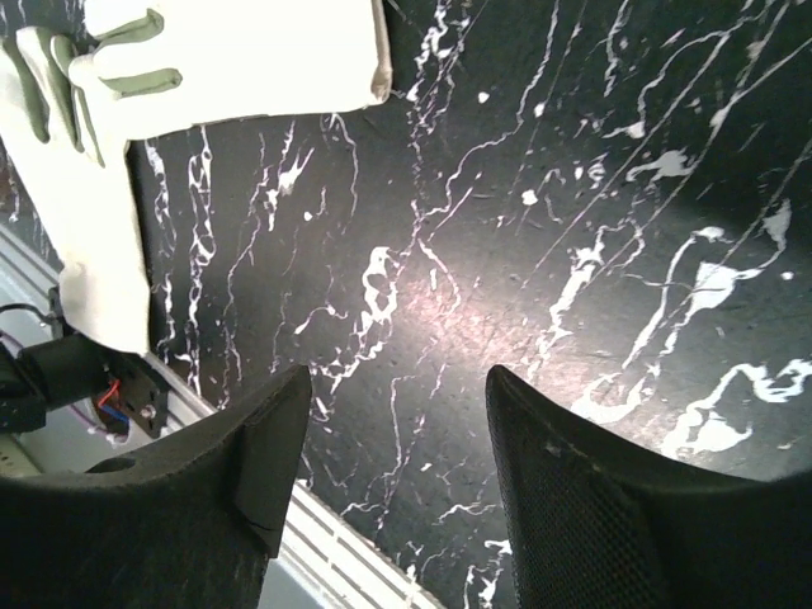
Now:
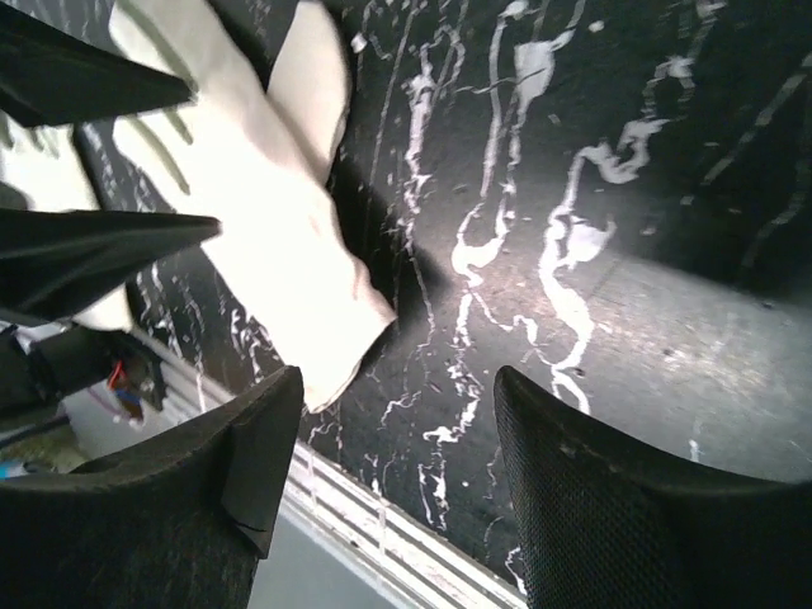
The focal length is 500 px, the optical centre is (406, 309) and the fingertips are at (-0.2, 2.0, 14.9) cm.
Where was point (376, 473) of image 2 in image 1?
[415, 561]
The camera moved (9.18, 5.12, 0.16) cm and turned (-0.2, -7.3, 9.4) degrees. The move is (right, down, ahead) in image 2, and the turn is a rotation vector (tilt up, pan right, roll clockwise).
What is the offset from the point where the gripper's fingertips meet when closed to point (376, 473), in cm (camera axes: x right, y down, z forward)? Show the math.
Match in image 1: (415, 561)
Lens distortion: small
Without the rotation = (415, 561) rotated by (0.2, 7.3, -9.4) degrees = (521, 553)
Shift in x = 521 - 376 = 145 px
Pixels from centre = 521 - 406 = 115 px
Depth = (focal length · move right - pixels from centre · move ahead) / shift = (500 · 9.18 - 115 · 0.16) / 145 = (4590 - 18.4) / 145 = 4571.6 / 145 = 31.5 cm
Right of the camera = (x - centre x) · depth / focal length = (376 - 406) · 31.5 / 500 = -1.9 cm
Down from the camera = (y - centre y) · depth / focal length = (473 - 309) · 31.5 / 500 = 10.3 cm
Offset = (right, down, depth) - fingertips = (-1.9, 10.3, 31.5) - (-0.2, 2.0, 14.9) = (-1.7, 8.3, 16.6) cm
Would the fingertips close on that exact spot? no
